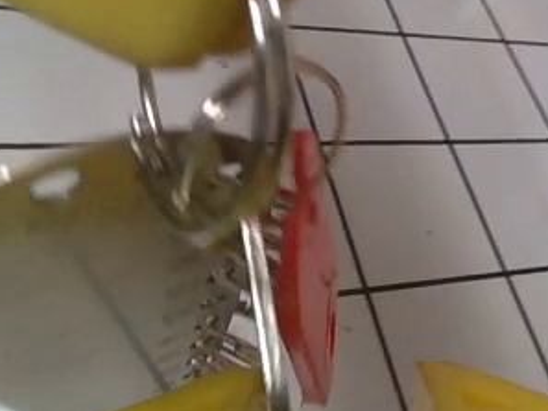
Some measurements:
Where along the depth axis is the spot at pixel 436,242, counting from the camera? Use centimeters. About 44.3 cm.
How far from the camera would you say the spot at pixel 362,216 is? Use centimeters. About 43.5 cm.
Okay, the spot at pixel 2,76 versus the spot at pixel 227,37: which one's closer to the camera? The spot at pixel 227,37.
